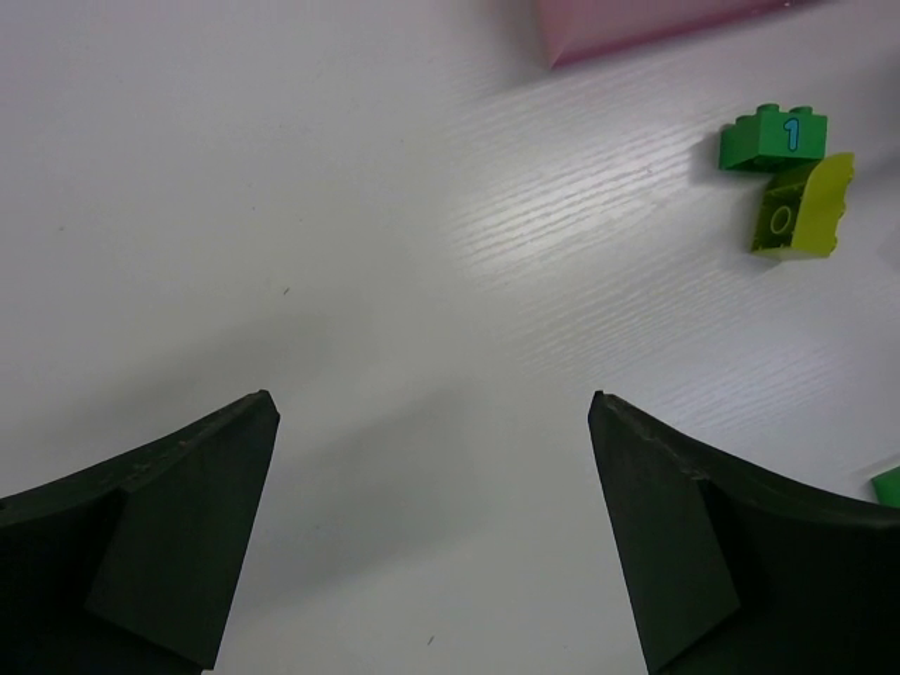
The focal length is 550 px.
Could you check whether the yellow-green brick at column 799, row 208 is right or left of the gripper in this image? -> Right
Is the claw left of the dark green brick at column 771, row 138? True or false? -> True
